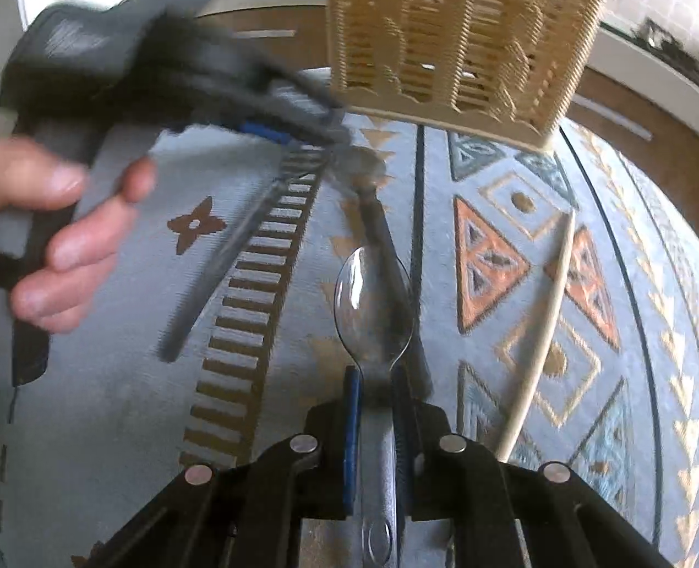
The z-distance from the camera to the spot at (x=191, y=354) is 13.9 cm.
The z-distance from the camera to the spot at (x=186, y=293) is 15.7 cm.
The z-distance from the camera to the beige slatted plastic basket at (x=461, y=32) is 15.9 cm.
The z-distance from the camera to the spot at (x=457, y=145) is 21.6 cm.
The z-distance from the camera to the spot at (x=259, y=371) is 13.4 cm.
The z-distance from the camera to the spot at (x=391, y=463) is 10.5 cm.
